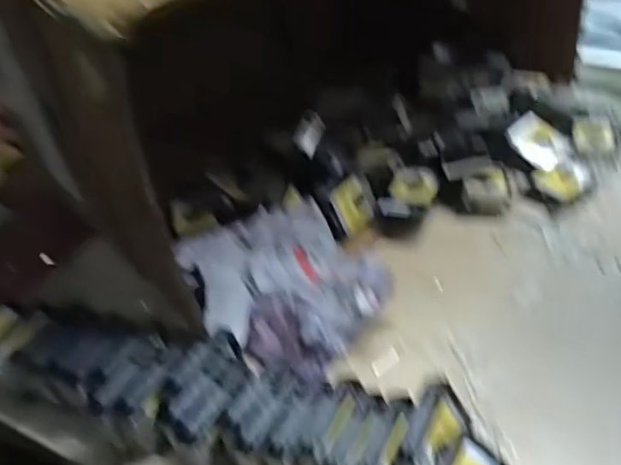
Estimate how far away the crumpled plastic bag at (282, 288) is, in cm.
58.6
